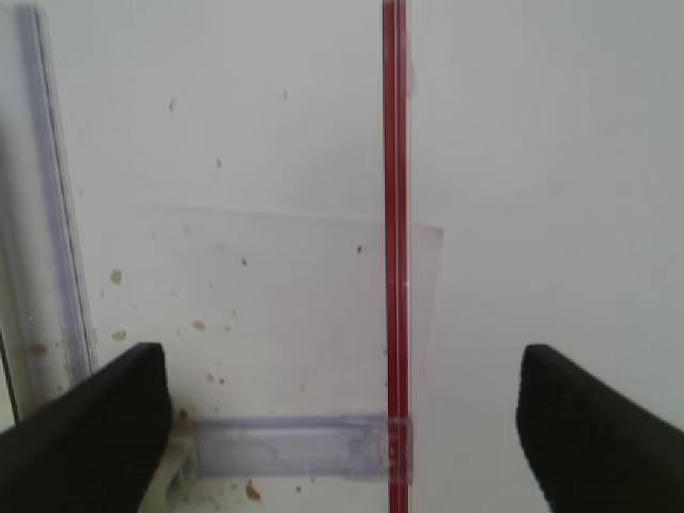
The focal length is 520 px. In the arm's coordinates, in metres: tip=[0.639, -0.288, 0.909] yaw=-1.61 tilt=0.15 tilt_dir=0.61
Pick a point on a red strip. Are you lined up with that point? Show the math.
Red strip: at (395, 243)
Going straight down, the gripper lands at: (368, 235)
Gap right in the image ≈ 0.013 m
Gap up in the image ≈ -0.003 m
Image right, in the arm's axes = (cos(yaw), sin(yaw)) = (cos(-1.61), sin(-1.61)) = (-0.039, -0.999)
Image up, in the arm's axes = (-sin(yaw), cos(yaw)) = (0.999, -0.039)
Move = gap right * image right + gap up * image up = 0.013 * (-0.039, -0.999) + (-0.003) * (0.999, -0.039) = (-0.004, -0.013) m
Goal = tip + move = (0.639, -0.288) + (-0.004, -0.013) = (0.635, -0.301) m
Length of the move = sqrt((-0.004)^2 + (-0.013)^2) = 0.014 m
Lined up (within 0.02 m)? 0.014 < 0.02, so yes
